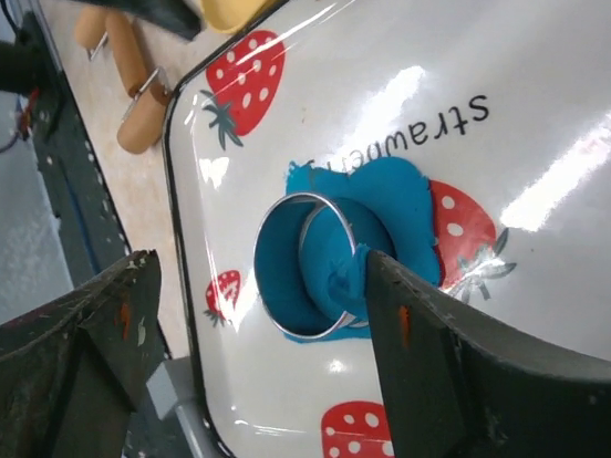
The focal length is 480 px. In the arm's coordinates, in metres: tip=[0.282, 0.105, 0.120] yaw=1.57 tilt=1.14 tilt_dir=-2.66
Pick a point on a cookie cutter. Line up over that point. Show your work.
Cookie cutter: pixel (289, 281)
Spot straight below the gripper: (418, 250)
Gap right in the image ≈ -0.074 m
Gap up in the image ≈ -0.020 m
Image right, in the arm's axes = (cos(yaw), sin(yaw)) = (cos(1.57), sin(1.57)) = (0.001, 1.000)
Image up, in the arm's axes = (-sin(yaw), cos(yaw)) = (-1.000, 0.001)
Move = gap right · image right + gap up · image up = -0.074 · (0.001, 1.000) + (-0.020) · (-1.000, 0.001) = (0.020, -0.074) m
Goal = tip + move = (0.282, 0.105) + (0.020, -0.074) = (0.302, 0.031) m
Distance to move = √(0.020² + (-0.074)²) = 0.077 m
Lined up before the move (within 0.02 m)? 0.077 ≥ 0.02, so no
